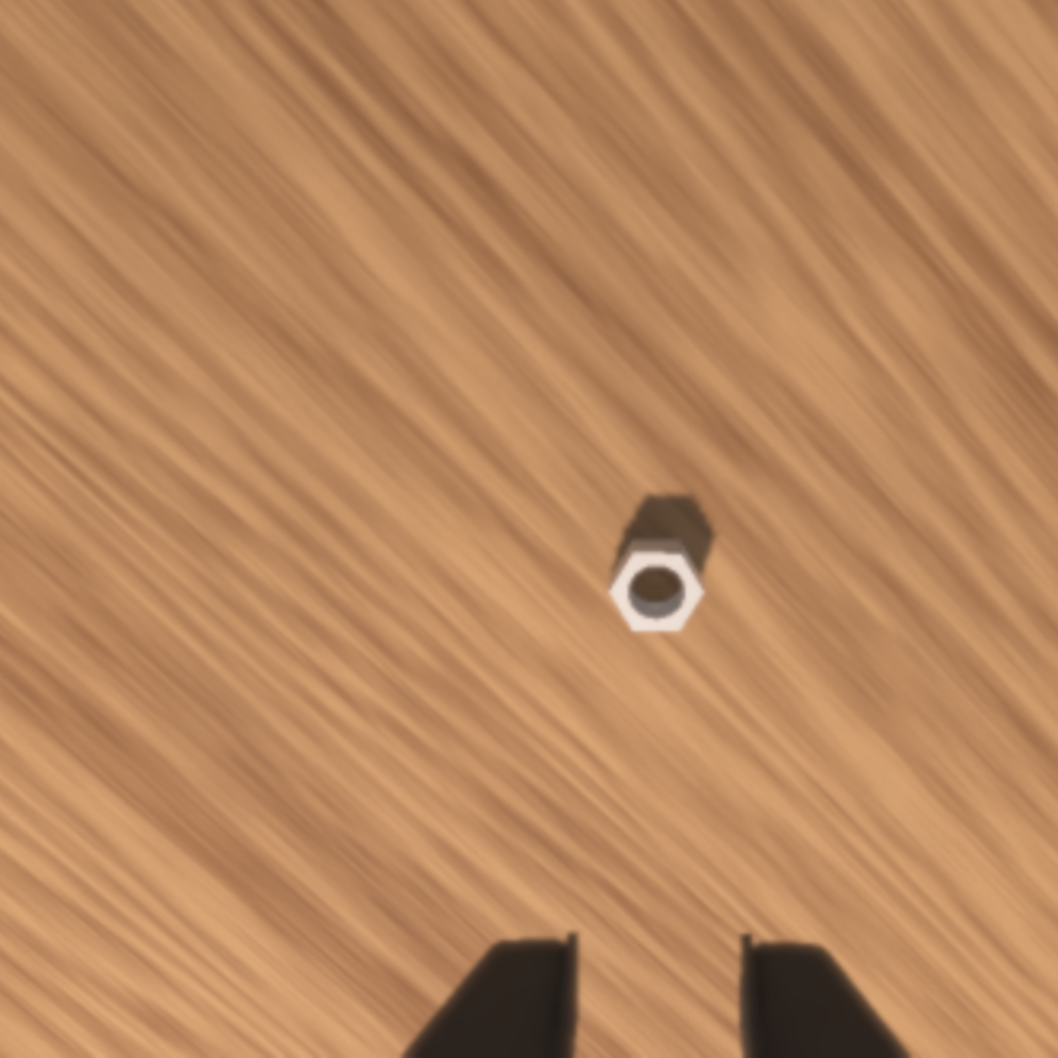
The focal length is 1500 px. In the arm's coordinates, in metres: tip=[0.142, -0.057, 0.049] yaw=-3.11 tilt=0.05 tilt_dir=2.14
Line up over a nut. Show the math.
Nut: pixel (667, 610)
Going straight down, the gripper lands at: (646, 567)
Error right in the picture ≈ 0.003 m
Error up in the picture ≈ -0.004 m
Picture right, in the arm's axes = (cos(yaw), sin(yaw)) = (cos(-3.11), sin(-3.11)) = (-1.000, -0.032)
Picture up, in the arm's axes = (-sin(yaw), cos(yaw)) = (0.032, -1.000)
Move = error right × picture right + error up × picture up = 0.003 × (-1.000, -0.032) + (-0.004) × (0.032, -1.000) = (-0.003, 0.004) m
Goal = tip + move = (0.142, -0.057) + (-0.003, 0.004) = (0.139, -0.053) m
Distance to move = √((-0.003)² + 0.004²) = 0.005 m
Lined up before moving (within 0.02 m)? 0.005 < 0.02, so yes
